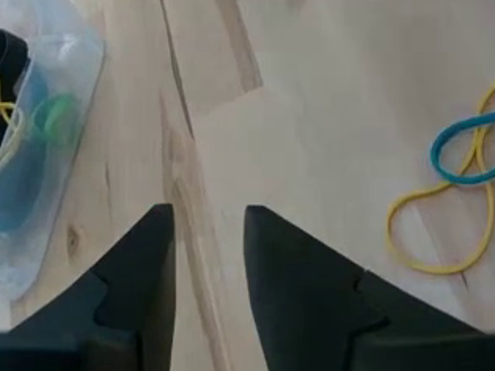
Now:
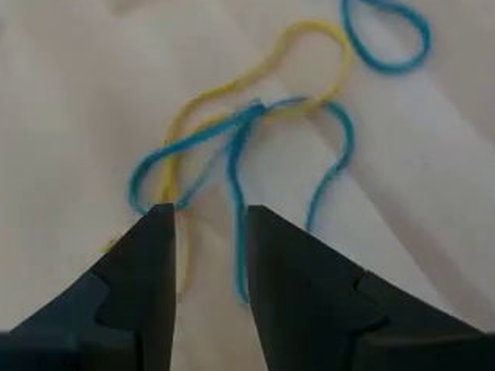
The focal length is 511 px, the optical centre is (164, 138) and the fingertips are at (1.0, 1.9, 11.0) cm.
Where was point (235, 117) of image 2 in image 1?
out of view
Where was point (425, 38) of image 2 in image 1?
out of view
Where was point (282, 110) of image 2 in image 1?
out of view
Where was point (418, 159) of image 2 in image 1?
out of view
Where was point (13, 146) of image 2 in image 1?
[314, 101]
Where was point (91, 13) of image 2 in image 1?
out of view
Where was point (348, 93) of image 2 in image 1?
out of view
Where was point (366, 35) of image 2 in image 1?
out of view
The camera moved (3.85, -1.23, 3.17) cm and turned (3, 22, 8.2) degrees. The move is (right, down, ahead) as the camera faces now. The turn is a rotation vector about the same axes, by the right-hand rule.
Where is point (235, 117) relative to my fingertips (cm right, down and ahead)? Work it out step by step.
In image 1: out of view, so can't triangulate
Estimated depth ≈ 20.2 cm
Right of the camera = (x − centre x) × depth ÷ focal length = (235 − 164) × 20.2 ÷ 511 = 2.8 cm
Down from the camera = (y − centre y) × depth ÷ focal length = (117 − 138) × 20.2 ÷ 511 = -0.8 cm
From the fingertips = (right, down, depth) − fingertips = (2.8, -0.8, 20.2) − (1.0, 1.9, 11.0) = (1.8, -2.7, 9.2) cm
Between the fingers? no
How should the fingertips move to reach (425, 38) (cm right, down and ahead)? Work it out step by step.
In image 1: out of view, so can't triangulate
Estimated depth ≈ 19.7 cm
Right of the camera = (x − centre x) × depth ÷ focal length = (425 − 164) × 19.7 ÷ 511 = 10.1 cm
Down from the camera = (y − centre y) × depth ÷ focal length = (38 − 138) × 19.7 ÷ 511 = -3.9 cm
From the fingertips = (right, down, depth) − fingertips = (10.1, -3.9, 19.7) − (1.0, 1.9, 11.0) = (9.1, -5.8, 8.7) cm
Between the fingers? no
